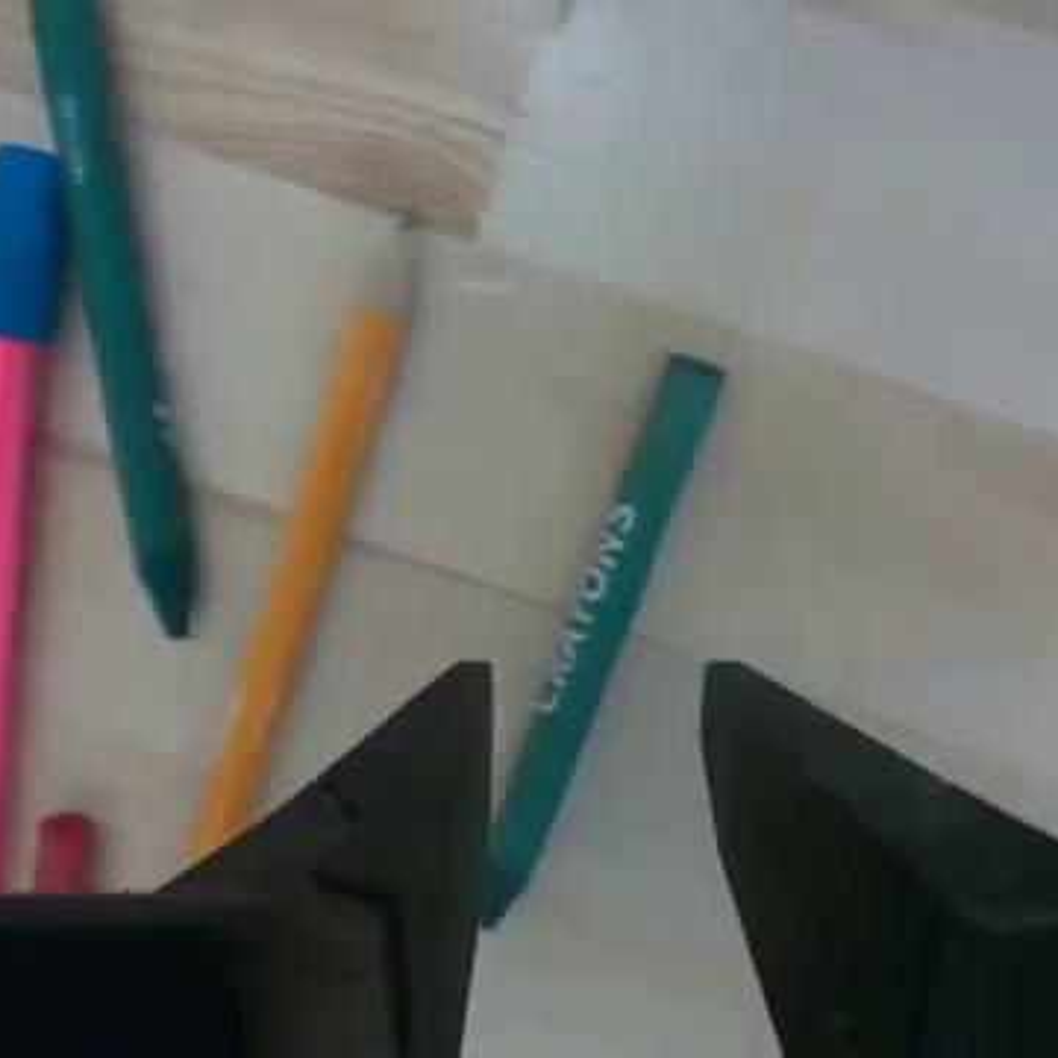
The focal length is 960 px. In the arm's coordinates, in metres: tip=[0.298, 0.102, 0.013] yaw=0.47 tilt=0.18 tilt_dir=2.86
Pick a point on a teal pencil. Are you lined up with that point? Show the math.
Teal pencil: at (601, 601)
Where the gripper would land: (607, 631)
Offset right in the image ~ 0.000 m
Offset up in the image ~ 0.004 m
Image right, in the arm's axes = (cos(yaw), sin(yaw)) = (cos(0.47), sin(0.47)) = (0.892, 0.453)
Image up, in the arm's axes = (-sin(yaw), cos(yaw)) = (-0.453, 0.892)
Move = offset right * image right + offset up * image up = 0.000 * (0.892, 0.453) + 0.004 * (-0.453, 0.892) = (-0.002, 0.004) m
Goal = tip + move = (0.298, 0.102) + (-0.002, 0.004) = (0.296, 0.106) m
Distance to move = sqrt((-0.002)**2 + 0.004**2) = 0.004 m
Lined up (within 0.02 m)? 0.004 < 0.02, so yes
